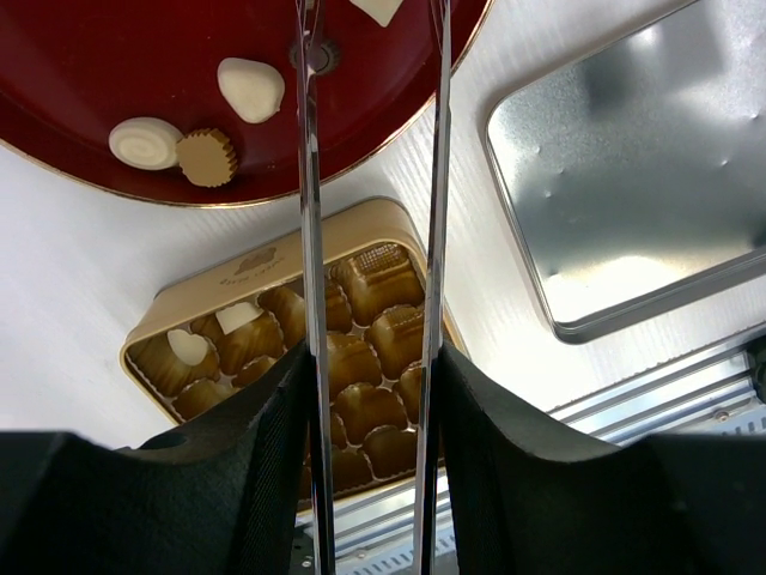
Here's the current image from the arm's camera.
How far to go forward till I'm level with the plate near <86, 65>? A rough figure will do.
About 16 cm
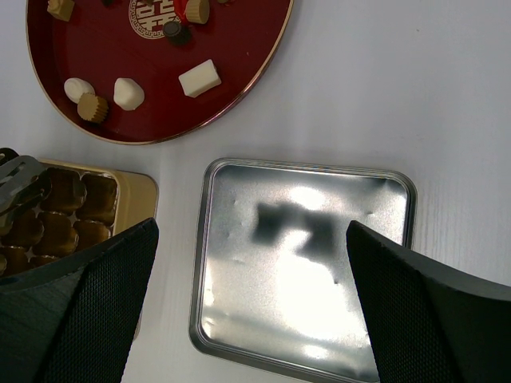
How far to go forward till I'm level with the plate near <114, 41>? A rough figure will do.
About 26 cm
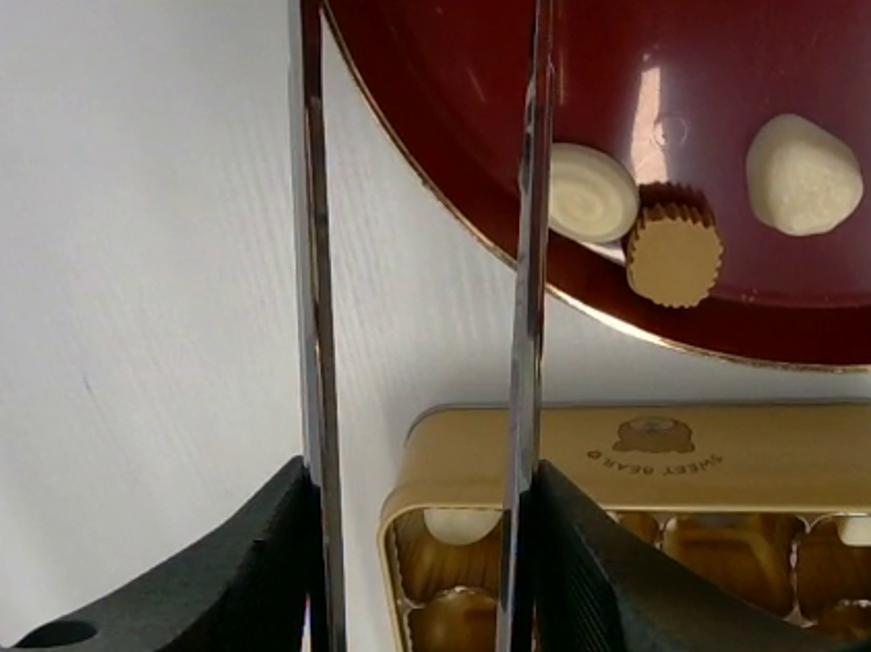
How far to go forward till I'm level with the plate near <861, 7>? A rough figure will do.
About 13 cm
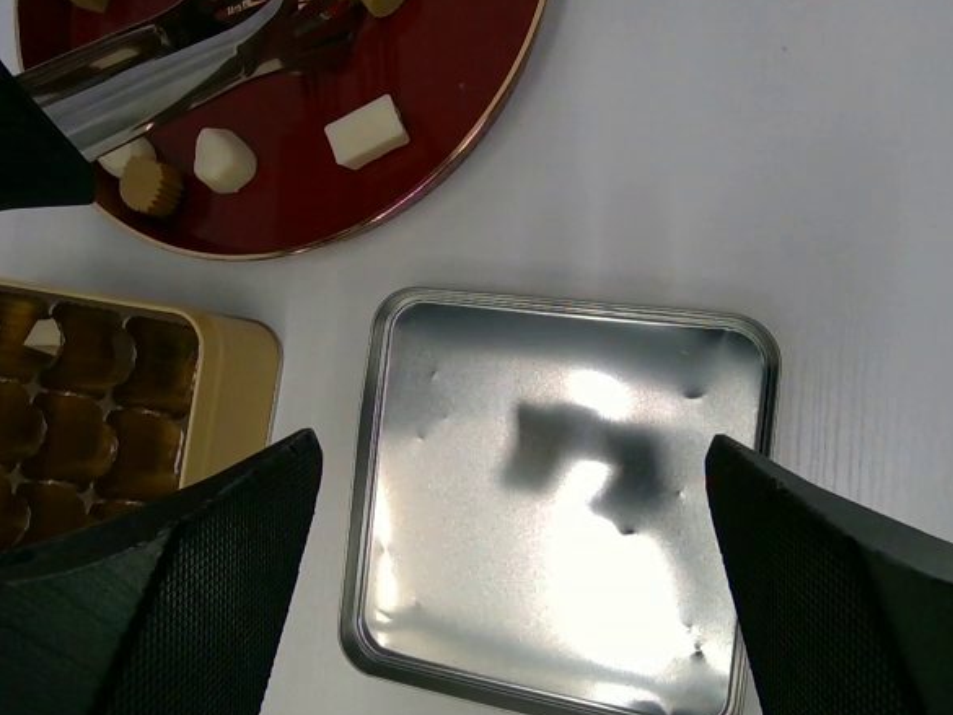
How far to go forward till I'm level with the plate near <448, 54>? A rough figure will do.
About 24 cm
